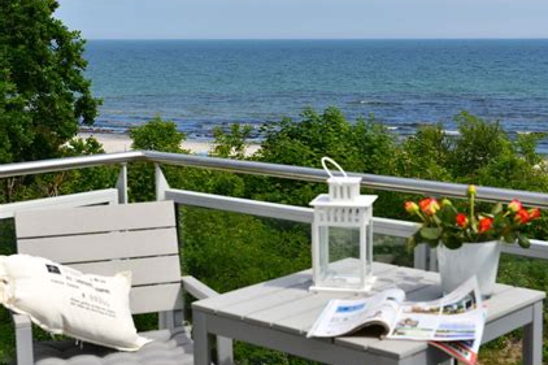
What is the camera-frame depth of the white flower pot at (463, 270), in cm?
243.4
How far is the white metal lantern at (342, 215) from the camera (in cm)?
261.9
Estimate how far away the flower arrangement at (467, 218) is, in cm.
243.4
